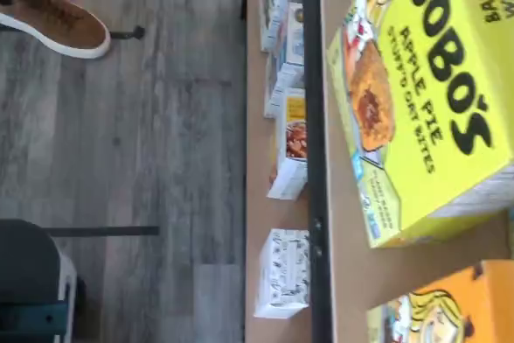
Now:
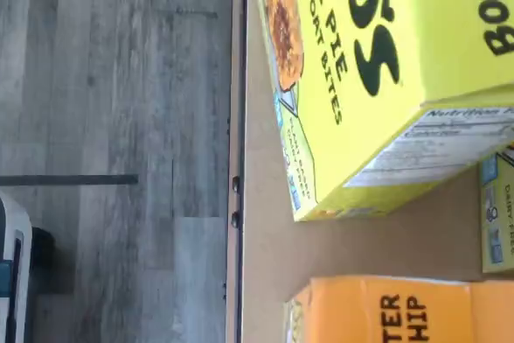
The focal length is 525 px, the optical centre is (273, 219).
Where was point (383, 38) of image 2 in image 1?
[478, 120]
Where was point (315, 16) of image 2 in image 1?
[410, 102]
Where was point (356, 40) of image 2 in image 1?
[452, 120]
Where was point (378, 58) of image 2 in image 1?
[473, 132]
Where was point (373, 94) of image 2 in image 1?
[467, 154]
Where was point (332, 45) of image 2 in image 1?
[427, 121]
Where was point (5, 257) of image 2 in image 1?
[60, 298]
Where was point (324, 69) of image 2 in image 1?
[418, 137]
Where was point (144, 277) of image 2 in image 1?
[166, 322]
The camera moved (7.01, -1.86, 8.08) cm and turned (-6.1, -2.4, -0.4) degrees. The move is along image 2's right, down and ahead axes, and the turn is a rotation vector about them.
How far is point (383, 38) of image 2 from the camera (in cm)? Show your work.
Same point in image 1: (478, 120)
Lens distortion: small
With the camera's turn undone = (478, 120) rotated by (6.1, 2.4, 0.4) degrees = (511, 60)
Disparity in x = 511 - 383 = 128 px
Pixels from centre = 511 - 273 = 238 px
Depth = (focal length * move right - pixels from centre * move ahead) / disparity = (525 * 7.01 - 238 * 8.08) / 128 = (3680.25 - 1923.04) / 128 = 1757.21 / 128 = 13.7 cm
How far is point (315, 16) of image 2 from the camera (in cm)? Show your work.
Same point in image 1: (410, 102)
Lens distortion: small
With the camera's turn undone = (410, 102) rotated by (6.1, 2.4, 0.4) degrees = (439, 41)
Disparity in x = 439 - 315 = 124 px
Pixels from centre = 439 - 273 = 166 px
Depth = (focal length * move right - pixels from centre * move ahead) / disparity = (525 * 7.01 - 166 * 8.08) / 124 = (3680.25 - 1341.28) / 124 = 2338.97 / 124 = 18.9 cm
